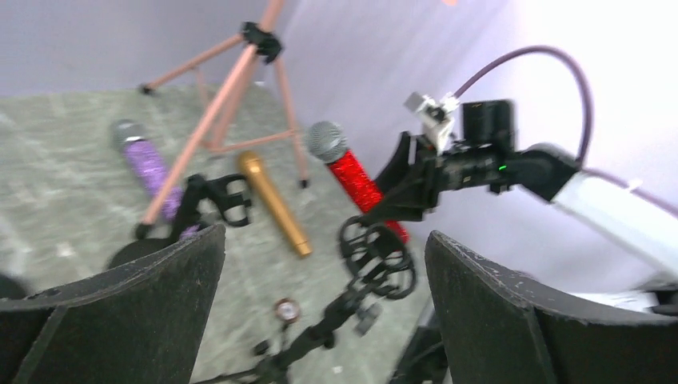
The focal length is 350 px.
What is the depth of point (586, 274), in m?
0.727
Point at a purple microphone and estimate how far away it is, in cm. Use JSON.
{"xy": [137, 150], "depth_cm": 52.9}
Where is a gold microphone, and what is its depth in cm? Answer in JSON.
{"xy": [250, 164], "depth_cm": 64.1}
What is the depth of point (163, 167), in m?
0.537
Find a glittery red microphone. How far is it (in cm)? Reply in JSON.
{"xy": [325, 140], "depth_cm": 43.2}
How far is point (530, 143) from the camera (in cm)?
70.7
